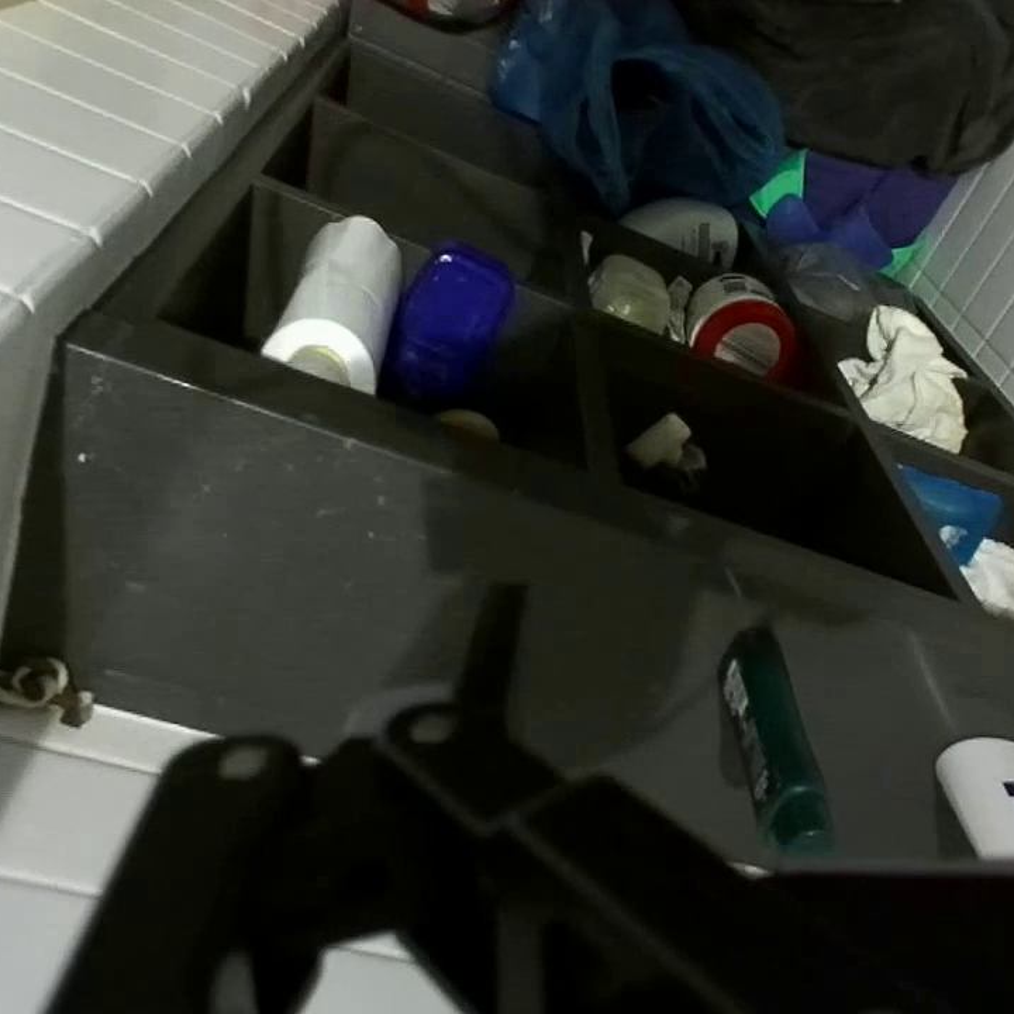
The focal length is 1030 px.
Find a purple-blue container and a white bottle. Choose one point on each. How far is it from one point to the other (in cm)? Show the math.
Purple-blue container: at (461, 293), depth ≈ 73.1 cm
White bottle: at (330, 340), depth ≈ 56.4 cm
Difference across the image ≈ 7.5 cm
Depth difference = 73.1 − 56.4 = 16.7 cm
Total distance = √(difference across the image² + depth difference²) = √(7.5² + 16.7²) = 18.3 cm
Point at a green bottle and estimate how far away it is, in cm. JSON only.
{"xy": [762, 709], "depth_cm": 52.1}
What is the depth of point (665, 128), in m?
1.098
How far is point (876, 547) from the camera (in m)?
0.753
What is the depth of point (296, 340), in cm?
56.0
